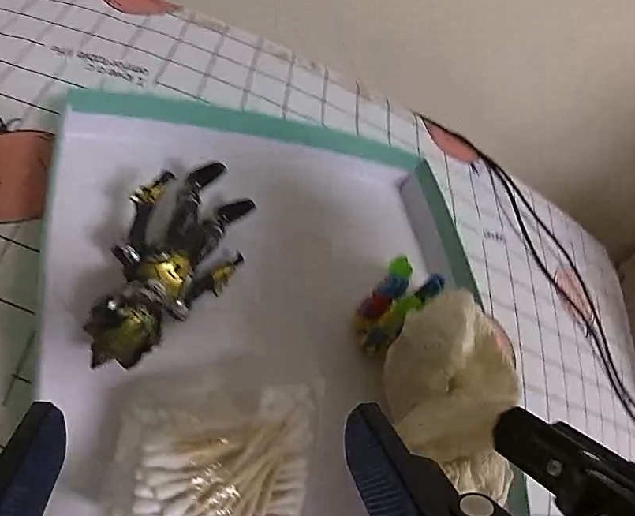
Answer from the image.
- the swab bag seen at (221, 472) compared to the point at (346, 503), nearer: swab bag seen at (221, 472)
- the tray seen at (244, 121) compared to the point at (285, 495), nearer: point at (285, 495)
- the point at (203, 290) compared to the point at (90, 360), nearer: point at (90, 360)
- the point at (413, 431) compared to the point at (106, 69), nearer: point at (413, 431)
